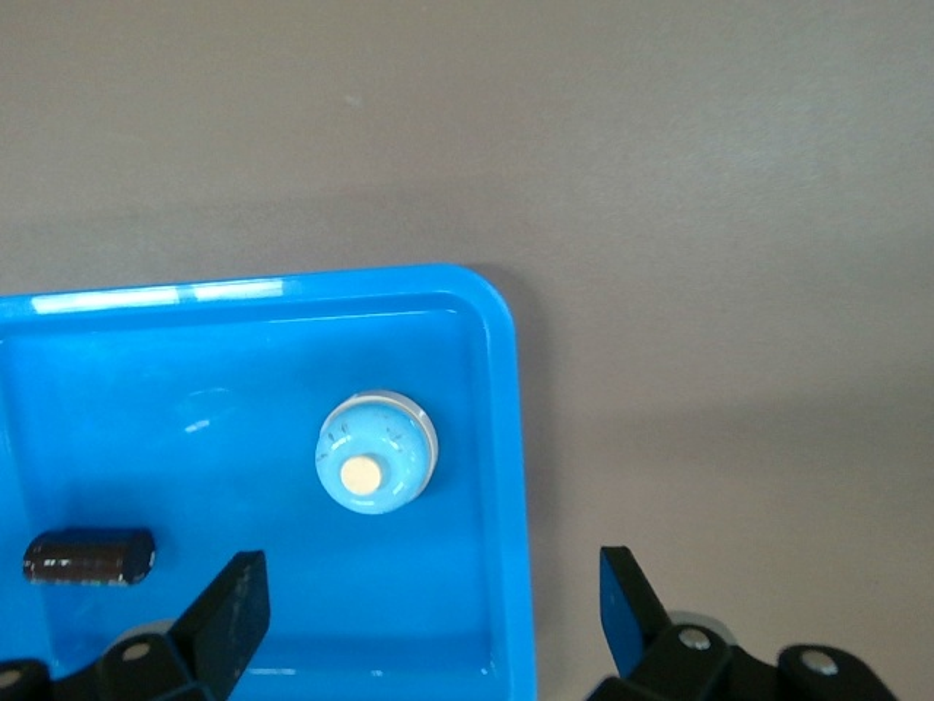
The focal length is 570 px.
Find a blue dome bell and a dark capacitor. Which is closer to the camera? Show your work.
Blue dome bell: at (375, 454), depth ~ 27.6 cm
Dark capacitor: at (88, 555), depth ~ 31.7 cm
Comparison: 27.6 < 31.7
Answer: blue dome bell
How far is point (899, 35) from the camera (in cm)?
26.2
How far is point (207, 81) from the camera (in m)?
0.298
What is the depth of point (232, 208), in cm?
30.7
